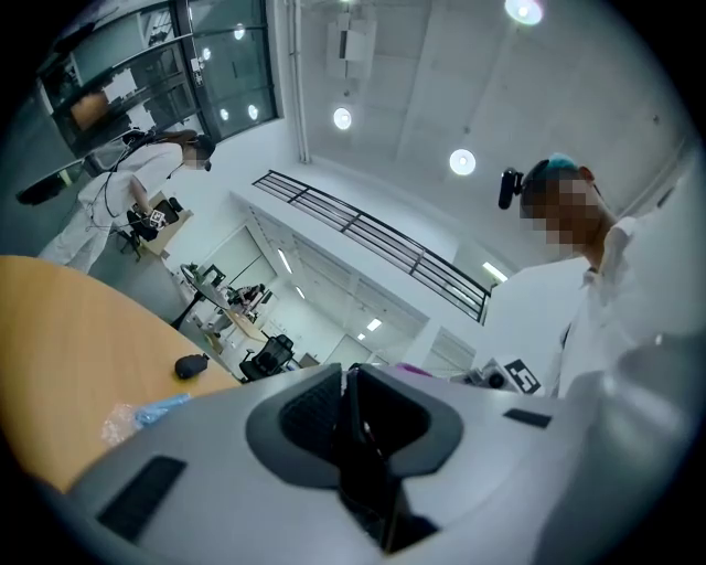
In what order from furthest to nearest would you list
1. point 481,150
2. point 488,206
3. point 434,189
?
1. point 434,189
2. point 488,206
3. point 481,150

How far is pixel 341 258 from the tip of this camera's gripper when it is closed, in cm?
266.8

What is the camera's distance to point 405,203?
3.84 meters

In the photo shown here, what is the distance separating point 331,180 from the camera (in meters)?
4.04

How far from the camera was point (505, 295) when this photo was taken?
2154mm

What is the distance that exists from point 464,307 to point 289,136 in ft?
19.93

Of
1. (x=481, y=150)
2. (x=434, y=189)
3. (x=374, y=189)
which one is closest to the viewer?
(x=481, y=150)

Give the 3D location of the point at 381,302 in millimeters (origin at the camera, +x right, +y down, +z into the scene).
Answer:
(665, 464, 3501)

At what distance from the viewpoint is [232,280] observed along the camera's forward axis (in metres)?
4.95

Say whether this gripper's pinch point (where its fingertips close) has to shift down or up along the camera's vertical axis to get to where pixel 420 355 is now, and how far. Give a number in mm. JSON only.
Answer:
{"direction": "down", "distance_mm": 992}

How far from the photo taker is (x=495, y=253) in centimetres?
324.5

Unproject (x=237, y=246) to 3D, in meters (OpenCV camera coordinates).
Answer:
(-3.445, -1.066, 4.514)

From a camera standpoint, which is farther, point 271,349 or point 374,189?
point 374,189

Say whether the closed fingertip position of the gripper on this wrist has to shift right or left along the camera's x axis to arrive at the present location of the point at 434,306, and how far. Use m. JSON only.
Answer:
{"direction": "right", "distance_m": 1.328}

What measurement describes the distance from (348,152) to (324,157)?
0.85 metres

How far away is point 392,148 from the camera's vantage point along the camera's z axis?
128.25 inches

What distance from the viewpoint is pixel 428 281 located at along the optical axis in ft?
9.38

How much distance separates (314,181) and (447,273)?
3879mm

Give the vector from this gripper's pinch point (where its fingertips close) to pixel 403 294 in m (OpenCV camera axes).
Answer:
(0.823, 0.148, 2.417)

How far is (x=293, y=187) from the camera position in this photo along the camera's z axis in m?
3.74

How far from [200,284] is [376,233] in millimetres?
2974

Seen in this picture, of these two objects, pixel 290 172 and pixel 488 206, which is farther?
pixel 290 172

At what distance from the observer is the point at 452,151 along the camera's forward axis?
2.60m

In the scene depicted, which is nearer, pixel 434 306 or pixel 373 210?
pixel 434 306

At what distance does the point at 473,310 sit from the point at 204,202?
617.3 centimetres

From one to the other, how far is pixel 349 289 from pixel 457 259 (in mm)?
2950

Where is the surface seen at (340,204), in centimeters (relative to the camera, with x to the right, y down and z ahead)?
(-21.5, -171.7, 353.4)
